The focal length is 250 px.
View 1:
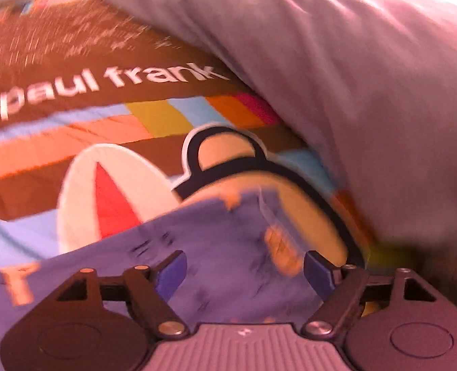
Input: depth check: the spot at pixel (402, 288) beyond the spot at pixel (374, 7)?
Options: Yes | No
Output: No
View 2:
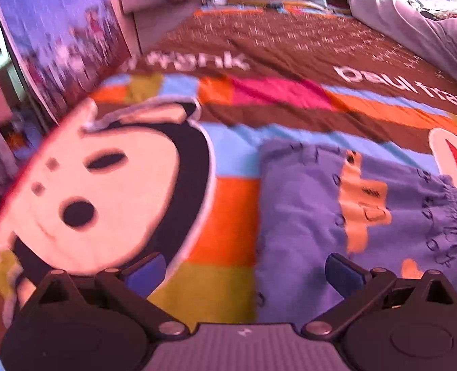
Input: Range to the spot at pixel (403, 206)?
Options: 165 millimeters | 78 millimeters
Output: 165 millimeters
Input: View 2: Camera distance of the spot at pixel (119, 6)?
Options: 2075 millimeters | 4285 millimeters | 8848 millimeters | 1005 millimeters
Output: 1005 millimeters
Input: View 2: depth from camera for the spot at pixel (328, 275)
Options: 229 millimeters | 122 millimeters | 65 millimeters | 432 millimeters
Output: 122 millimeters
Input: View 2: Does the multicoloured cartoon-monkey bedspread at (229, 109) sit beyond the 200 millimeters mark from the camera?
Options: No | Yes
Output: Yes
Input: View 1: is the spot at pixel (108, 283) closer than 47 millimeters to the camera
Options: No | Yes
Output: No
